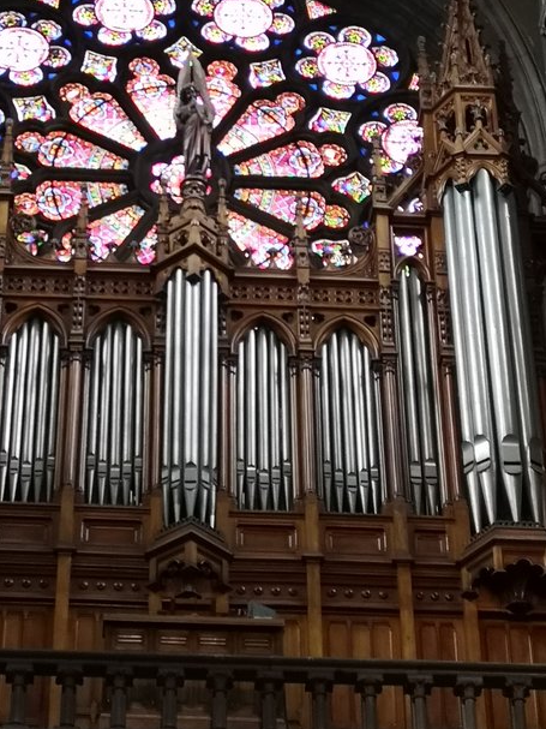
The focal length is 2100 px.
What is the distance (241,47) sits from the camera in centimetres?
1939

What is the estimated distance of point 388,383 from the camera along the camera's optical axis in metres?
15.4

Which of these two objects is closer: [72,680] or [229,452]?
[72,680]

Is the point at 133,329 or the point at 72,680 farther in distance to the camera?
the point at 133,329

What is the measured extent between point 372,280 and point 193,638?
355cm

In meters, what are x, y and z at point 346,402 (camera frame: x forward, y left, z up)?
(15.26, -0.53, -0.28)

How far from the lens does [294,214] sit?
1809 centimetres

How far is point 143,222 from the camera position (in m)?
17.9

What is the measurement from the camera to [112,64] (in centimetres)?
1913

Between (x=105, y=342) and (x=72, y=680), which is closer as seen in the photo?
(x=72, y=680)

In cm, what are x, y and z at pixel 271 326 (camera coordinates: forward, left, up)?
(1564, 1, 29)

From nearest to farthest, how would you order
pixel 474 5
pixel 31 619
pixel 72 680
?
pixel 72 680 < pixel 31 619 < pixel 474 5

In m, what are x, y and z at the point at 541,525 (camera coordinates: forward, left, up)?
(13.98, -1.77, -1.05)

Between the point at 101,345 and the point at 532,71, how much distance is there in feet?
17.4

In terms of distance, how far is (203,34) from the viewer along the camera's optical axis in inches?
767

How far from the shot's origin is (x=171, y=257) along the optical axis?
15545 millimetres

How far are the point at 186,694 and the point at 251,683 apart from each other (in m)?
0.43

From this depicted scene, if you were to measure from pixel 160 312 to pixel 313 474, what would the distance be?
5.54ft

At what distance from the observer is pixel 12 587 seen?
14255 millimetres

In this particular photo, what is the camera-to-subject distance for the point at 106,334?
50.7 feet

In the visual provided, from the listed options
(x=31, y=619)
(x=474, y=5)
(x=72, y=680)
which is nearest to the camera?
(x=72, y=680)

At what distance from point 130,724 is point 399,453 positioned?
10.9ft

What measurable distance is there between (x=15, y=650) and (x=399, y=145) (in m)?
8.19
